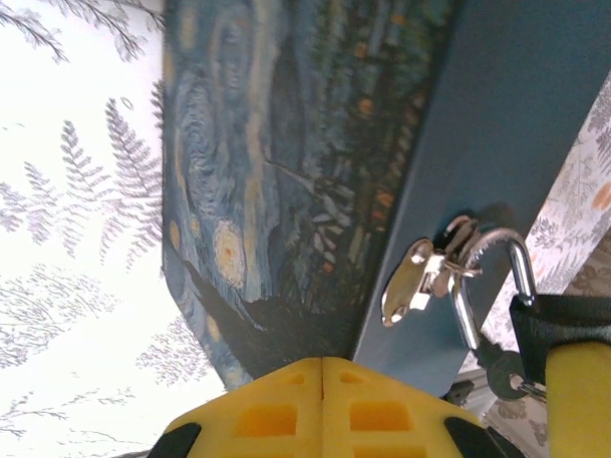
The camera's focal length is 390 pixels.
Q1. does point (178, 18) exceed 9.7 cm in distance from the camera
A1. yes

